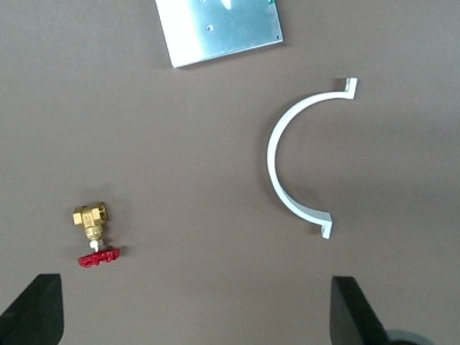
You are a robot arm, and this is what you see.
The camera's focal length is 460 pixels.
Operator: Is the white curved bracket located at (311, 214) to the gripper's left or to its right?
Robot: Right
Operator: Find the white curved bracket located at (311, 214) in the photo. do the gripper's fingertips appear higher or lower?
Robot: Lower
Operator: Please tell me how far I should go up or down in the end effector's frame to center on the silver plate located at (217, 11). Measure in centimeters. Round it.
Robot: 16 cm up
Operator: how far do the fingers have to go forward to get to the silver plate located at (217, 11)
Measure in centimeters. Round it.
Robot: 37 cm
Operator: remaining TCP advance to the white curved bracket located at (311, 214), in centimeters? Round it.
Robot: 40 cm
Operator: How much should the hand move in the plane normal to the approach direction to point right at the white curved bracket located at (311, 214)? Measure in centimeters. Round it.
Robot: 12 cm to the right; 8 cm down
